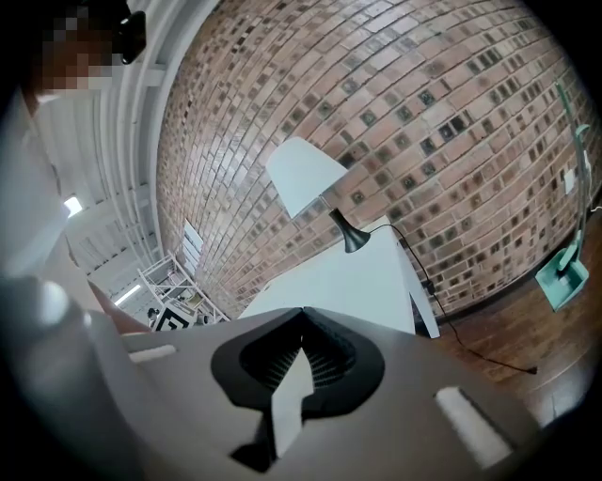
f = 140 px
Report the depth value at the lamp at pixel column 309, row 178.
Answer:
Approx. 0.318 m
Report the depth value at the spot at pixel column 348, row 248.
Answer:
Approx. 0.434 m
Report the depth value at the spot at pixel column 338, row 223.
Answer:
Approx. 0.431 m
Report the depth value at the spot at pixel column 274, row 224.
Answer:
Approx. 0.691 m
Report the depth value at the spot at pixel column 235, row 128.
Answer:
Approx. 0.519 m
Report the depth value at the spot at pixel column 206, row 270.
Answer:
Approx. 1.424 m
